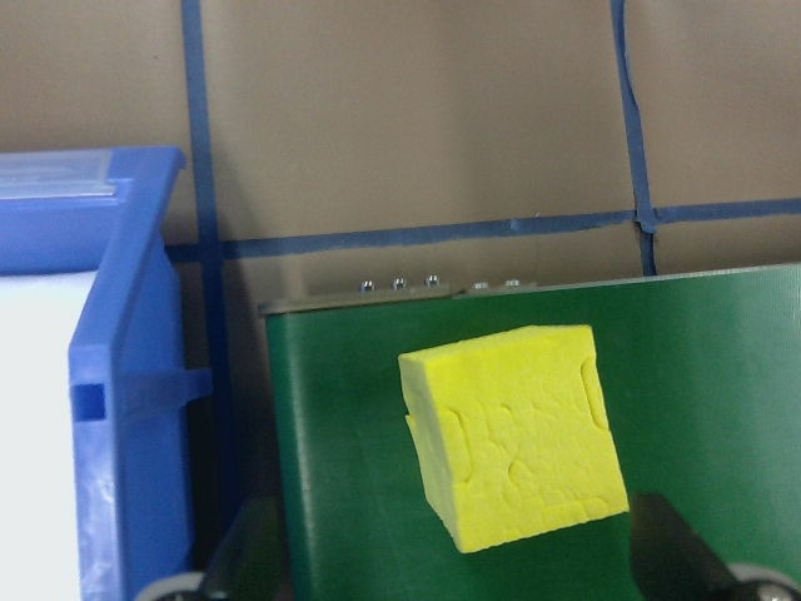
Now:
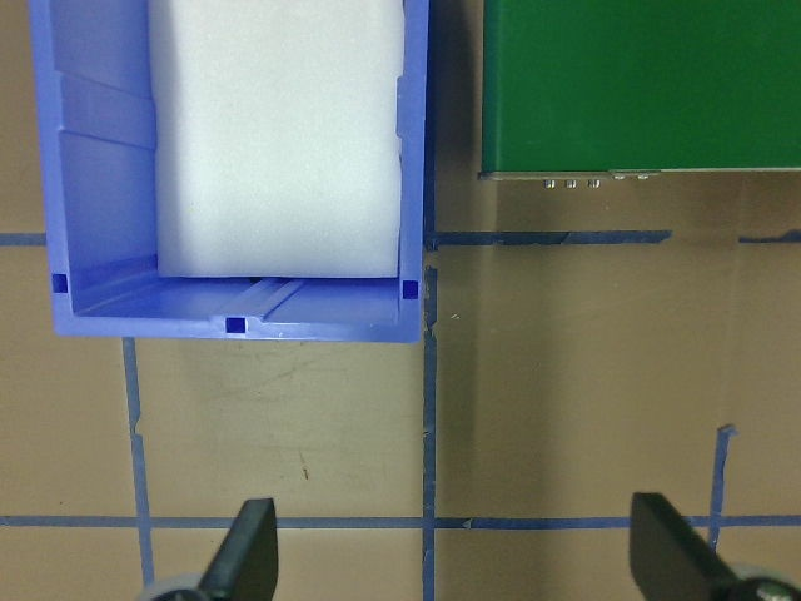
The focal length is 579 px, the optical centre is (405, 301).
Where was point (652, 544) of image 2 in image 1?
on the gripper
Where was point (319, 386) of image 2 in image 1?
out of view
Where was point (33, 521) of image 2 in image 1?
out of view
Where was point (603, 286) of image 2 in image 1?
out of view
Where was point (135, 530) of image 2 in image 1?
out of view
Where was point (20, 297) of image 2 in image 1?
out of view
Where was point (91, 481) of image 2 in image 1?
out of view
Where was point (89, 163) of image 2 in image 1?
out of view
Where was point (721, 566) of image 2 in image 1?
on the gripper
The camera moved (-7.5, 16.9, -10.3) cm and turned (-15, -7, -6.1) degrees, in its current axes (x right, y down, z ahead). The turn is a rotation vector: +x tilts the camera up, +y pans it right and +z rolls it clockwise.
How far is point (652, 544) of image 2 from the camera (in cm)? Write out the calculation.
In image 1: it moves with the camera, so can't triangulate
Depth by eye ~ 12.8 cm
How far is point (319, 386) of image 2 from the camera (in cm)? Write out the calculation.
In image 1: out of view, so can't triangulate
Depth by eye ~ 47.1 cm
